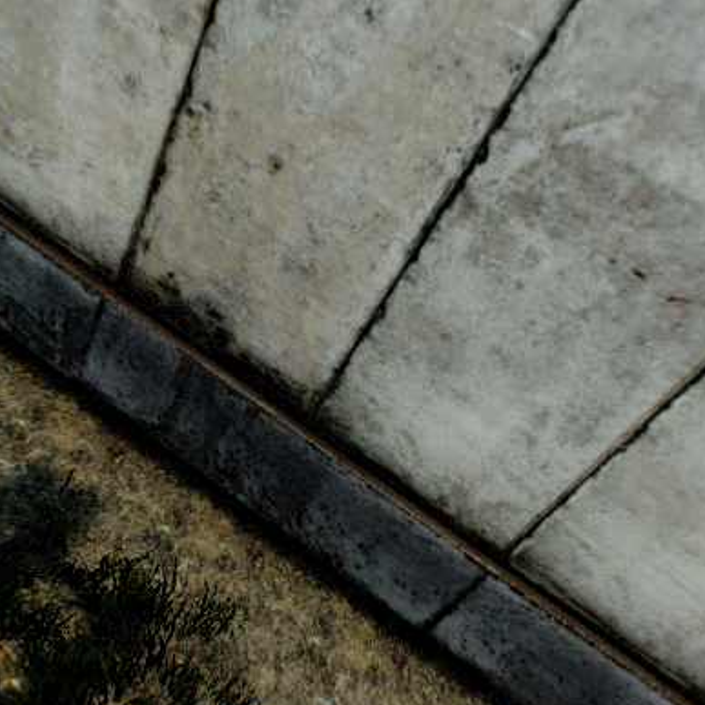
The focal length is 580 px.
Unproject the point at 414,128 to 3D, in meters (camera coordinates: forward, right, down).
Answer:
(2.32, 0.24, -0.87)

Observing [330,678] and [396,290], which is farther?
[330,678]

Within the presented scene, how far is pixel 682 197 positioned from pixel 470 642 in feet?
7.80

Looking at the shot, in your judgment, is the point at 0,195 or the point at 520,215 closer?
the point at 520,215

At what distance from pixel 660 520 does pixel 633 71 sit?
180 centimetres

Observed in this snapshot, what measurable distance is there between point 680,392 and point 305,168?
5.84ft

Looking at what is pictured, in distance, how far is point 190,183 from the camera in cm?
271

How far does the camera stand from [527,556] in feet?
9.31

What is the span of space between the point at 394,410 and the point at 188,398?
1.14m

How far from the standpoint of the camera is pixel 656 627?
275 centimetres

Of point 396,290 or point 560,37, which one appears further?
point 396,290

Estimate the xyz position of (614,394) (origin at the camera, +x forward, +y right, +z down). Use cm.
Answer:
(243, 108, 18)

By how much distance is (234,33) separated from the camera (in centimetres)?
241

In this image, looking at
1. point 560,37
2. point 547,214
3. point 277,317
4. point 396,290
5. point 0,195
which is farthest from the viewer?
point 0,195

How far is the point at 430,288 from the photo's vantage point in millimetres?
2524

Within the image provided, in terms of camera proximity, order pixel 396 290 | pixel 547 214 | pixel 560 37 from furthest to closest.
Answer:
1. pixel 396 290
2. pixel 547 214
3. pixel 560 37

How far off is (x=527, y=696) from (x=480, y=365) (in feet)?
6.29

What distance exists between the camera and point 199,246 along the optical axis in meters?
2.81

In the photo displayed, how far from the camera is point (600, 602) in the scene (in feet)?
9.17

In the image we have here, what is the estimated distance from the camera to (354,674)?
2.98 metres

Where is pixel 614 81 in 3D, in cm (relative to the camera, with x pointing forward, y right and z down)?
(206, 89, -92)

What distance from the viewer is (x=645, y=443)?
2.46 m

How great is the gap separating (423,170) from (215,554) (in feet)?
7.33
